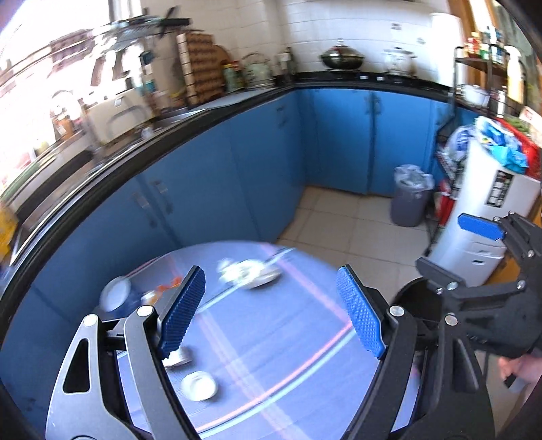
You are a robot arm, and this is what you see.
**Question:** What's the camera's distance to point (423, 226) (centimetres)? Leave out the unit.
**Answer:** 106.1

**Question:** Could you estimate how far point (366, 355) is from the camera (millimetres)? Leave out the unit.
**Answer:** 199

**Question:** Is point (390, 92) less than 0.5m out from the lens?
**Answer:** no

